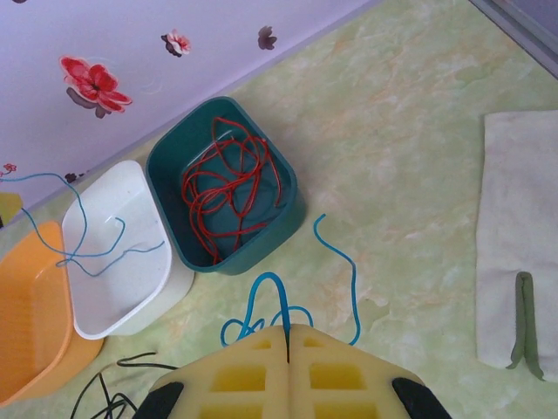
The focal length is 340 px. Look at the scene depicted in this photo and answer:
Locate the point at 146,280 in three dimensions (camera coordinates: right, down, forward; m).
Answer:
(-0.192, 0.100, 0.482)

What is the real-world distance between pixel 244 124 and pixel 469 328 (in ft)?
1.138

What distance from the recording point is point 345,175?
0.420 meters

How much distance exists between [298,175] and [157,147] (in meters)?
0.214

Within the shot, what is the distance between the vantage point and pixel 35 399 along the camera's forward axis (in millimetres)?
482

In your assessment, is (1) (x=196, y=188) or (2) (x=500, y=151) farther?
(1) (x=196, y=188)

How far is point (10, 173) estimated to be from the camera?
2.146 ft

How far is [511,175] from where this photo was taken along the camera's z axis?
330 millimetres

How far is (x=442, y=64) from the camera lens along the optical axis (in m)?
0.426

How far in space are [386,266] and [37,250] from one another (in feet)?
1.820

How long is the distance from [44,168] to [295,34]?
54.4cm

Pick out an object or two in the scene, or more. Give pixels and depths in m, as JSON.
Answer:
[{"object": "table", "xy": [419, 156], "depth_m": 0.389}, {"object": "teal bin", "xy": [289, 208], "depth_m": 0.358}]

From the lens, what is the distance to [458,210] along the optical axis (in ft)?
1.141

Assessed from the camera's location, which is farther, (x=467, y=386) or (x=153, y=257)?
(x=153, y=257)

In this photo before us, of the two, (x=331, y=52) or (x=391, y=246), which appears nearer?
(x=391, y=246)

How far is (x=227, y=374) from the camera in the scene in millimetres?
72

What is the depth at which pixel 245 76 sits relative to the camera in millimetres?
601

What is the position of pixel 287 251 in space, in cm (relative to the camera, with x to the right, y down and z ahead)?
(0.7, 5.0, 41.1)
